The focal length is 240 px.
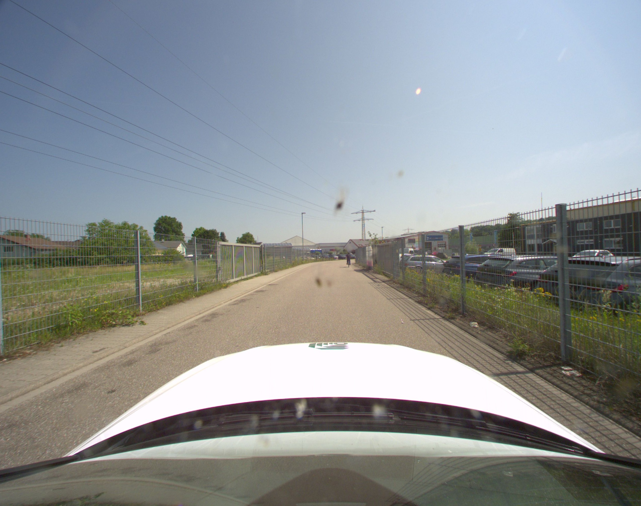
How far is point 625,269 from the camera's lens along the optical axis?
2666 millimetres

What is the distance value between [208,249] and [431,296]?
27.2 feet

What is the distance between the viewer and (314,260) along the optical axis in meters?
42.9

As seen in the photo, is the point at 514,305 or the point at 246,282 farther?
the point at 246,282

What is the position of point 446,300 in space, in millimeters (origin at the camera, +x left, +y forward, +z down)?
(-3076, 6076, 1230)

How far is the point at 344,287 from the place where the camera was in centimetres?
1058

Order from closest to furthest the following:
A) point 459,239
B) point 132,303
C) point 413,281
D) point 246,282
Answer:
point 459,239
point 132,303
point 413,281
point 246,282

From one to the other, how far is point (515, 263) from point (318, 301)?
5.06 metres

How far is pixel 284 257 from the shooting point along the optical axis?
2360 cm

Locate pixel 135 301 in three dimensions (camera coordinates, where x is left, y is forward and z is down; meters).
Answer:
(4.81, 6.09, 1.25)

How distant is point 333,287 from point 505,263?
704 cm

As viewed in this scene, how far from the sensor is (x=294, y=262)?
27562 mm

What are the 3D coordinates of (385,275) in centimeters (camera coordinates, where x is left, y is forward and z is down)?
(-381, 1513, 149)

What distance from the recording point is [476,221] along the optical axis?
5032 mm

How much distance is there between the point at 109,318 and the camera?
5.00m

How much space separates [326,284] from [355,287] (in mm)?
1693

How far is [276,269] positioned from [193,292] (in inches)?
459

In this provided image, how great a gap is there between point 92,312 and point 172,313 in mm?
1500

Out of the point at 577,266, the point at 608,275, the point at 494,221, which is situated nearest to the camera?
the point at 608,275

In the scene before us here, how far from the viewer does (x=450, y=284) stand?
6.66 meters

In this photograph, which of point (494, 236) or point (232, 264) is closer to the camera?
point (494, 236)

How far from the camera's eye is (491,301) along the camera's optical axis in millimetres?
4920
